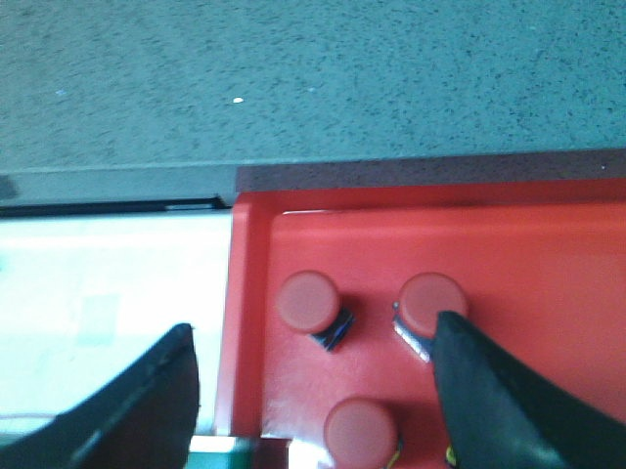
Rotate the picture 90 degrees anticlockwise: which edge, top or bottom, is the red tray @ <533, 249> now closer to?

top

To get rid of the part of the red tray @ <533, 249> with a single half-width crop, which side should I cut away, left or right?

right

